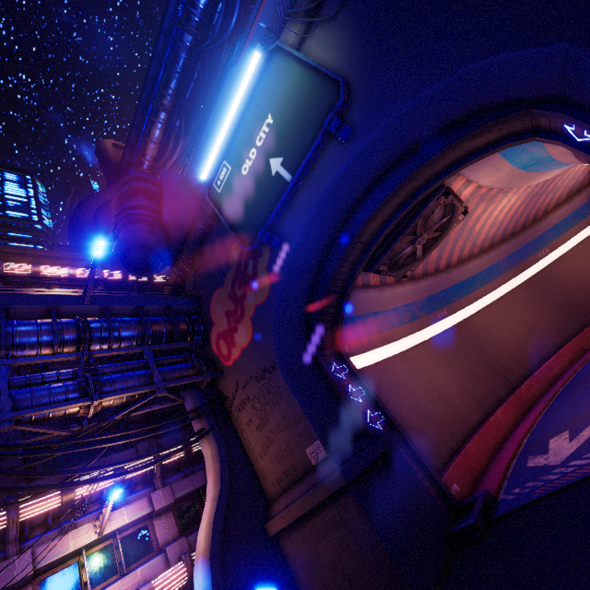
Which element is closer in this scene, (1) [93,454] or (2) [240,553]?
(2) [240,553]

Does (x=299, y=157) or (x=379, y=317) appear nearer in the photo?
(x=299, y=157)

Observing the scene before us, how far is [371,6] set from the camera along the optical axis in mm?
10477

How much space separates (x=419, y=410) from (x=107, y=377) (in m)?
16.6

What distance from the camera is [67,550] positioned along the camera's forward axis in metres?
11.0

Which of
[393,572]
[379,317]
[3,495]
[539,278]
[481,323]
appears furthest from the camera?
[539,278]

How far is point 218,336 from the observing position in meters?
16.2

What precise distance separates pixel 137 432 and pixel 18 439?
5.54 m

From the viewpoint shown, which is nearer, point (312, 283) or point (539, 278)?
point (312, 283)

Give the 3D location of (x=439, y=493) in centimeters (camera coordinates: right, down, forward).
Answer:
(625, 860, 1277)

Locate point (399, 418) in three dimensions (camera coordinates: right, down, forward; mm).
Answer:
(5714, 6771, 16109)

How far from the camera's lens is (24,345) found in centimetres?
1127

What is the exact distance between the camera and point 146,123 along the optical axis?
3503cm

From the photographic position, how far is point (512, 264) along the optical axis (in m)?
30.7

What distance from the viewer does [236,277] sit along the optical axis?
15.3 meters

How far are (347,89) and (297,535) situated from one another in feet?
55.3

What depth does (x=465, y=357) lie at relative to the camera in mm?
23406

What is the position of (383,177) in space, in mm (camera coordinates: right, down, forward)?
(3845, -5080, 12750)

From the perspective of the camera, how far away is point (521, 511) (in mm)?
9867

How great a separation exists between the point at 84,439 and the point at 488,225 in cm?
3044

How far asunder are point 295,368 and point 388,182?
923 cm

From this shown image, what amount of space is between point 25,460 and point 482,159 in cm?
2416

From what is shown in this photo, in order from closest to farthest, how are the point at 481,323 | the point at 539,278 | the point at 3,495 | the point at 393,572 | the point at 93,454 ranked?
1. the point at 393,572
2. the point at 3,495
3. the point at 93,454
4. the point at 481,323
5. the point at 539,278
